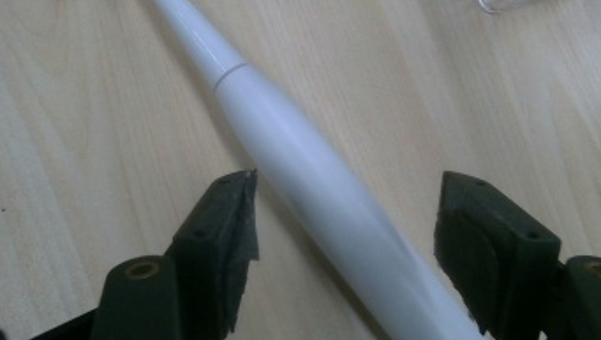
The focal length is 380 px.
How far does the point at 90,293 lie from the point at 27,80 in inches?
3.05

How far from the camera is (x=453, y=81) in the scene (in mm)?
161

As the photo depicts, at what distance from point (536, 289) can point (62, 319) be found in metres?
0.14

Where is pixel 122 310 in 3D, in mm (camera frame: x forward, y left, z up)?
(56, 26, -21)

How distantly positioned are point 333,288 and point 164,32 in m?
0.12

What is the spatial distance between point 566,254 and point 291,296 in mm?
116

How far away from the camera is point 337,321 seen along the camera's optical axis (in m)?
0.14

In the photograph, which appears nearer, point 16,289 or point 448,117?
point 16,289

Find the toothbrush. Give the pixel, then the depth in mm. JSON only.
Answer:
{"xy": [291, 154], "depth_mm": 123}

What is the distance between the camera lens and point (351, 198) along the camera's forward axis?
0.401 ft

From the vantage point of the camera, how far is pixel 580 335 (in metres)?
0.06

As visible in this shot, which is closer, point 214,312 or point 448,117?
point 214,312

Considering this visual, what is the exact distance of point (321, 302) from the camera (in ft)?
0.45

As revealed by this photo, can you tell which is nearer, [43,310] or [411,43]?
[43,310]

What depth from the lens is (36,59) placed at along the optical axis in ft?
0.45

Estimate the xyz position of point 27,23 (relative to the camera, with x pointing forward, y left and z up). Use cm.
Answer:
(14.0, 9.8, 5.3)

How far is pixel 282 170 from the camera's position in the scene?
0.12 metres

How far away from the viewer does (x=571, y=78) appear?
0.17 metres
